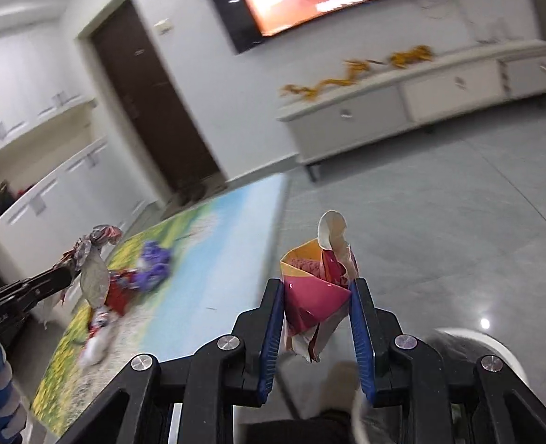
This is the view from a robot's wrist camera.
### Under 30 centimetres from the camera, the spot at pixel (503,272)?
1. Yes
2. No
2. No

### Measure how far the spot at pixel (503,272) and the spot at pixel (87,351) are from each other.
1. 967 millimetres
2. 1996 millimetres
1. 967 millimetres

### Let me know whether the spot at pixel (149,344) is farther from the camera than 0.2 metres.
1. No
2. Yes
2. Yes

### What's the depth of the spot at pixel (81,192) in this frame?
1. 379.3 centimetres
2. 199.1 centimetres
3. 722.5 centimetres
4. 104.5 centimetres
2. 199.1 centimetres

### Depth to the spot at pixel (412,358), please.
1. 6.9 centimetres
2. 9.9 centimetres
1. 6.9 centimetres

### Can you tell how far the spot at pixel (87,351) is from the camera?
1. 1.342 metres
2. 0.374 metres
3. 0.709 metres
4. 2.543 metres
2. 0.374 metres

